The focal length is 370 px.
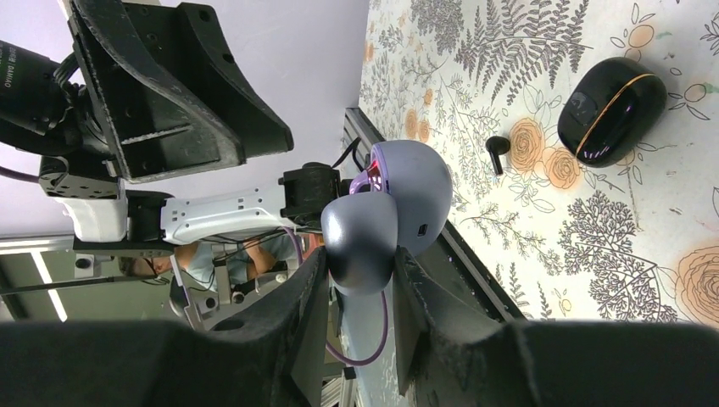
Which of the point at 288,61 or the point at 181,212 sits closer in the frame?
the point at 181,212

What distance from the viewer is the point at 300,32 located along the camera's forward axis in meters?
0.70

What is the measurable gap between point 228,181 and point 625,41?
30.11 inches

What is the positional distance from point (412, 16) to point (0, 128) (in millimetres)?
411

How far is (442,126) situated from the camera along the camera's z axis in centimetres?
39.2

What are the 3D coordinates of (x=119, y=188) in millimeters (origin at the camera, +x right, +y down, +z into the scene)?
(-225, -18, 337)

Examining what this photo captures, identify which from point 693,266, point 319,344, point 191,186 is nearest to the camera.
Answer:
point 319,344

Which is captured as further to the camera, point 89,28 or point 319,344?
point 89,28

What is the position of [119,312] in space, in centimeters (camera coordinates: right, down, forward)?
(-199.1, 85.8, 297.2)

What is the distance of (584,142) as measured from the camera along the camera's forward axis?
19.5 centimetres

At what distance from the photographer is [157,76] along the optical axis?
7.42 inches

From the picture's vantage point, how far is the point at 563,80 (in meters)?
0.23

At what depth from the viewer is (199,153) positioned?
189 millimetres

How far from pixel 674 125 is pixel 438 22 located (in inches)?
10.85

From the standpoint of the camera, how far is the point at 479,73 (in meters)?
0.32

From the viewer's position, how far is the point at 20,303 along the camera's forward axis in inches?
102.03

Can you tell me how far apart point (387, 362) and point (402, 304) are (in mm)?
553
